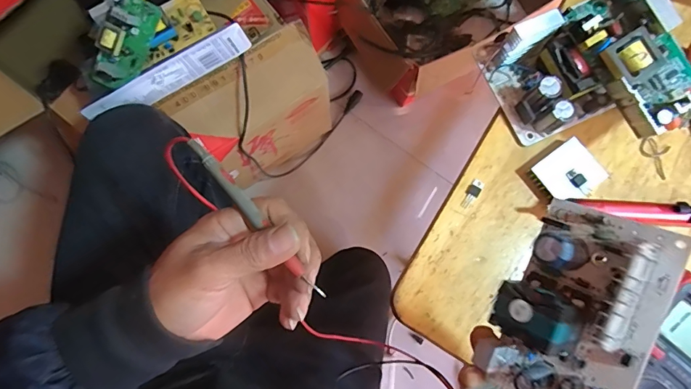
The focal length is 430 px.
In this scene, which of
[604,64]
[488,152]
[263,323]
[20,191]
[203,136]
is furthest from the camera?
[20,191]

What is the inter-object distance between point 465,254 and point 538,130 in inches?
5.39

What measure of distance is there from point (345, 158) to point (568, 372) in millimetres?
791

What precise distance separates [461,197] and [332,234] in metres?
0.596

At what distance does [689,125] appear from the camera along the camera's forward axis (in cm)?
41.9

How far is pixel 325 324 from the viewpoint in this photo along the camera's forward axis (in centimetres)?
63.5

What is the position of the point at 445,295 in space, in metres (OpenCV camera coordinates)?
(0.090, 0.091, 0.393)

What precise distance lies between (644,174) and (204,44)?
1.720 feet

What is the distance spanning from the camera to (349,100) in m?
0.996

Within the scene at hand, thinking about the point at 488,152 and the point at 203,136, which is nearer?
the point at 488,152

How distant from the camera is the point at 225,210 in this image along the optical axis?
30.7cm

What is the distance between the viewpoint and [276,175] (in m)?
0.946

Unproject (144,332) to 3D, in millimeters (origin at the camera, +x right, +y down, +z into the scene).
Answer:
(-133, 91, 288)

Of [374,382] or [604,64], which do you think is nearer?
[604,64]

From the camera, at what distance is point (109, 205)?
50.0 cm

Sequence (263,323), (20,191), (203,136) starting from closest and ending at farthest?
(263,323), (203,136), (20,191)

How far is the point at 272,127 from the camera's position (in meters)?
0.740

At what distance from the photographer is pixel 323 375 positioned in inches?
21.83

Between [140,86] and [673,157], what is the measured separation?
0.614m

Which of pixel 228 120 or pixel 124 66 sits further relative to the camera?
pixel 228 120

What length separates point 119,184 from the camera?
1.649ft

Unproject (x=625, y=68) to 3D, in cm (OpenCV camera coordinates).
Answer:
(23.0, -10.3, 35.6)

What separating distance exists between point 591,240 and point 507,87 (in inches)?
8.72
